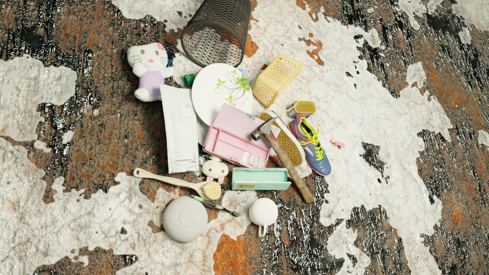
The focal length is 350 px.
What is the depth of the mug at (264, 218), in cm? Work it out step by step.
Edge pixels: (262, 197), (262, 237)
Actual span parallel to the image plane ≈ 12.7 cm
Span in pixels = 237 − 197 = 40 px
Distance = focal length × actual span ÷ span in pixels = 350 × 12.7 ÷ 40 = 111.1 cm
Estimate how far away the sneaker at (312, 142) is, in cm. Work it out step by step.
Edge pixels: (298, 116), (329, 174)
Actual span parallel to the image plane ≈ 23.9 cm
Span in pixels = √((329 − 298)² + (174 − 116)²) = 66 px
Distance = focal length × actual span ÷ span in pixels = 350 × 23.9 ÷ 66 = 126.7 cm
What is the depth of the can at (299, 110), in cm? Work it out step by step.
Edge pixels: (286, 111), (316, 110)
Actual span parallel to the image plane ≈ 11.2 cm
Span in pixels = √((316 − 286)² + (111 − 110)²) = 30 px
Distance = focal length × actual span ÷ span in pixels = 350 × 11.2 ÷ 30 = 130.7 cm
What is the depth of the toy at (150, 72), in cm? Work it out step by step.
Edge pixels: (150, 43), (150, 101)
Actual span parallel to the image plane ≈ 18.8 cm
Span in pixels = 101 − 43 = 58 px
Distance = focal length × actual span ÷ span in pixels = 350 × 18.8 ÷ 58 = 113.4 cm
